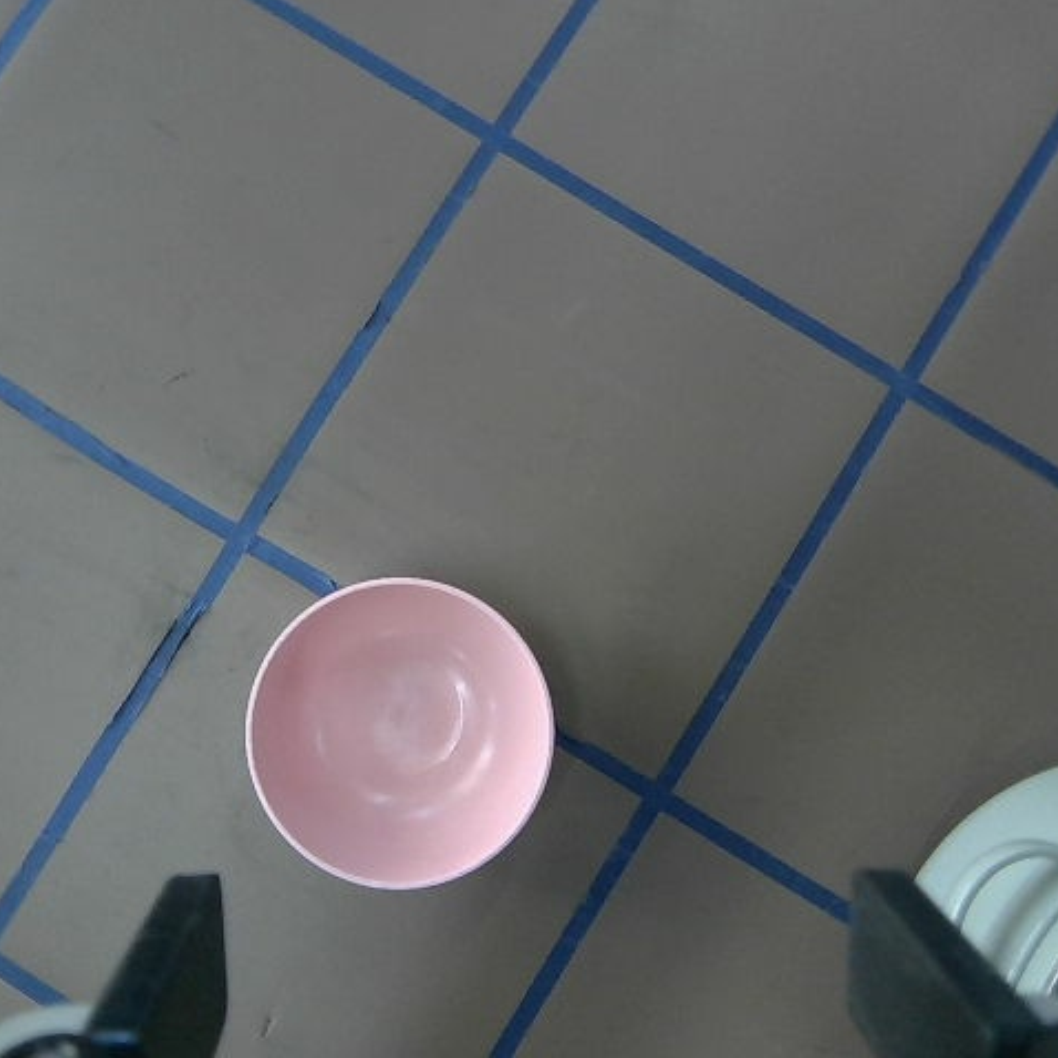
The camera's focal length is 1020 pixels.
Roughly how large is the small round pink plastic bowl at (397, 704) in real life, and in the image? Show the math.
Real span ≈ 13.4 cm
Edge pixels: (291, 842), (508, 624)
Span in pixels = √((508 - 291)² + (842 - 624)²) = 308 px
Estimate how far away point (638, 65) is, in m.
0.523
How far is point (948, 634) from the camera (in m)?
0.502
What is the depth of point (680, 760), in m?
0.500
